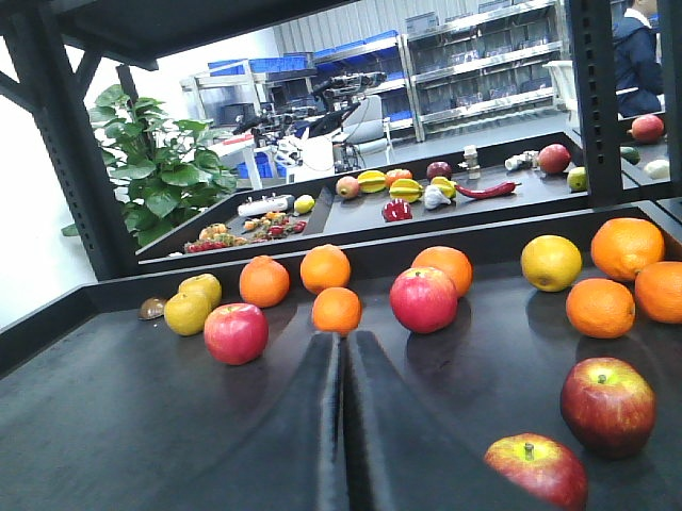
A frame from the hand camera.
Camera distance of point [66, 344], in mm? Approx. 1036 millimetres
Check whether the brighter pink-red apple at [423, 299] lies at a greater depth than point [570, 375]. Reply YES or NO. YES
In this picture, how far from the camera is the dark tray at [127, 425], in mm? Approx. 688 millimetres
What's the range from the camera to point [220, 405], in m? Approx. 0.685 metres
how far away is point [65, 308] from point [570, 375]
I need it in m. Approx. 1.012 metres
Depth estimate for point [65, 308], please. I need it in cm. Approx. 111.4 centimetres
